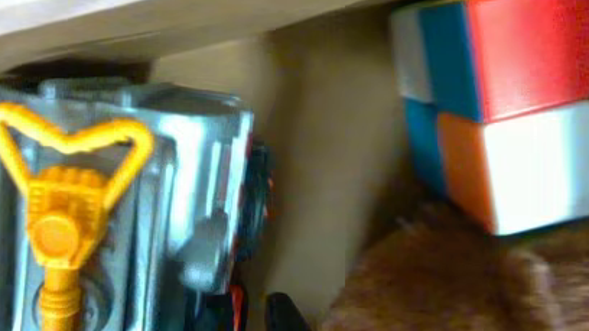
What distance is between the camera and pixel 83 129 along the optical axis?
80 millimetres

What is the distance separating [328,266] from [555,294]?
71 millimetres

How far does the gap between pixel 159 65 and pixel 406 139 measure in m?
0.08

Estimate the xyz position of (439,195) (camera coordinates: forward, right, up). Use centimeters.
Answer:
(12.8, 3.8, -0.8)

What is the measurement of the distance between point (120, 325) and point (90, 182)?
2.9cm

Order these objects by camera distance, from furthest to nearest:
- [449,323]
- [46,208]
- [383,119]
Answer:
[383,119]
[449,323]
[46,208]

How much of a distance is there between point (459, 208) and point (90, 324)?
0.281 feet

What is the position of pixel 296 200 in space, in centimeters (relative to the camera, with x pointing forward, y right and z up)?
(14.7, 0.0, -1.1)

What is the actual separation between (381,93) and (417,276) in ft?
0.18

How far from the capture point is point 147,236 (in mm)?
85

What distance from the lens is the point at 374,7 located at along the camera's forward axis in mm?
135

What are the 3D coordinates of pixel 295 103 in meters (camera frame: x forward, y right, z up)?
(0.141, 0.000, 0.019)

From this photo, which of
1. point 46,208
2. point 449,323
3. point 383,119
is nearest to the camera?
point 46,208

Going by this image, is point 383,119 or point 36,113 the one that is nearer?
point 36,113

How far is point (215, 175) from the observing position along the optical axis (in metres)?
0.09

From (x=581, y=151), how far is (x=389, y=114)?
0.06 m

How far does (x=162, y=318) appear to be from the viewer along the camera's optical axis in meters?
0.09

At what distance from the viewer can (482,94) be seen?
93 mm

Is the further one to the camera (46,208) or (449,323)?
(449,323)

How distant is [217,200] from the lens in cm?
9.1

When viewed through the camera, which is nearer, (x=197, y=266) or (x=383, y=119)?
(x=197, y=266)

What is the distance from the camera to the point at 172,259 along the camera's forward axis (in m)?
0.09

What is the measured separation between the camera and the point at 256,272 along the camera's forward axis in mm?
152
